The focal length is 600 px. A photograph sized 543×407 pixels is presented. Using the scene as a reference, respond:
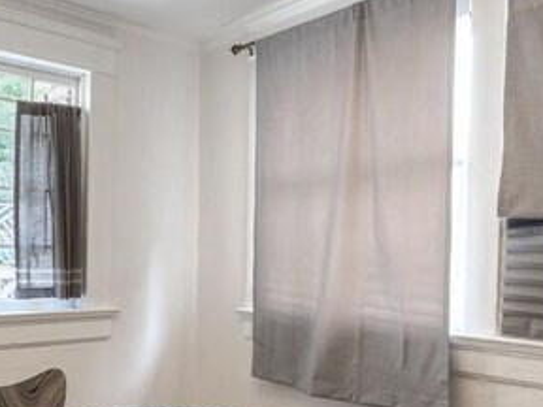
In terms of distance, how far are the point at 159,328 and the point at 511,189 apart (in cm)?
181

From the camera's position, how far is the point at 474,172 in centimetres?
245

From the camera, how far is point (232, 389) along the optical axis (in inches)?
123

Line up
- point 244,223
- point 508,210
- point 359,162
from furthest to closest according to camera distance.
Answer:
point 244,223 > point 359,162 > point 508,210

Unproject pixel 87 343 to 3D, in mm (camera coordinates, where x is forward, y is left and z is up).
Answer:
(2813, 906, -695)

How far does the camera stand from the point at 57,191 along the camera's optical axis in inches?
108

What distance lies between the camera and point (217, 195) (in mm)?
3329

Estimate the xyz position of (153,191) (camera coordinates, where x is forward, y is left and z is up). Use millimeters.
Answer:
(3201, 640, 65)

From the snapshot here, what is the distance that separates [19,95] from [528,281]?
2.24 metres

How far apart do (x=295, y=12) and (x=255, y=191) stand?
2.80ft

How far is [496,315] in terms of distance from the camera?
235 cm

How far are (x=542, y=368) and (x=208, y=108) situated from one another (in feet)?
6.76

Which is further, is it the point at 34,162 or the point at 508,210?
the point at 34,162

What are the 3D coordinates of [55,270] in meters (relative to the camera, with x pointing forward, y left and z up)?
(2.72, 1.03, -0.32)

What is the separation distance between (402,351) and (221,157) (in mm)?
1446

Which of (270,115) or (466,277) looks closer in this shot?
(466,277)

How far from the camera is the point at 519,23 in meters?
2.30

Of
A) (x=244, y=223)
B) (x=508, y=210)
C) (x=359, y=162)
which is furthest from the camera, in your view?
(x=244, y=223)

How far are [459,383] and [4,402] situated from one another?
5.41 feet

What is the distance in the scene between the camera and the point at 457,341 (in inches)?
92.7

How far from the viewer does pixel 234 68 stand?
10.9ft

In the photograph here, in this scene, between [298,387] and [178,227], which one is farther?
[178,227]

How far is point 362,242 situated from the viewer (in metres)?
2.64
